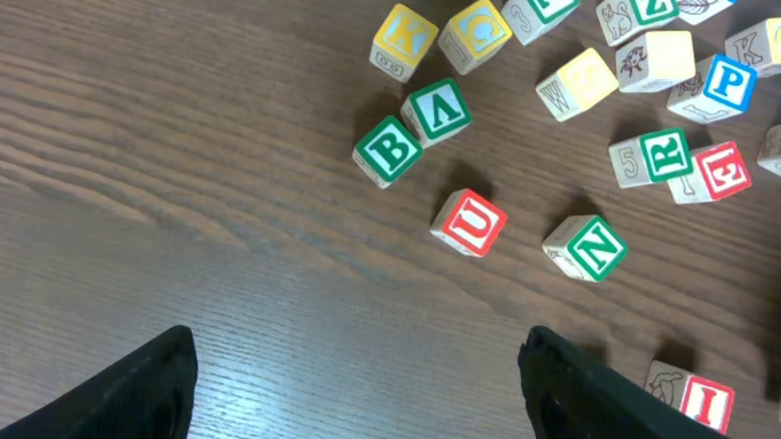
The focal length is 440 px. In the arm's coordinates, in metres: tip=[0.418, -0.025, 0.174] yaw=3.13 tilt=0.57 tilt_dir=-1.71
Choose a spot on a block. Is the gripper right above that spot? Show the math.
Block: pixel (407, 32)
Going straight down, the gripper lands at: (328, 282)
Error right in the image ≈ 0.043 m
Error up in the image ≈ 0.151 m
Image right, in the arm's axes = (cos(yaw), sin(yaw)) = (cos(3.13), sin(3.13)) = (-1.000, 0.012)
Image up, in the arm's axes = (-sin(yaw), cos(yaw)) = (-0.012, -1.000)
Move = error right * image right + error up * image up = 0.043 * (-1.000, 0.012) + 0.151 * (-0.012, -1.000) = (-0.045, -0.150) m
Target = tip + move = (0.418, -0.025) + (-0.045, -0.150) = (0.373, -0.175) m
Distance to move = sqrt((-0.045)^2 + (-0.150)^2) = 0.157 m
Lined up (within 0.02 m)? 0.157 >= 0.02, so no
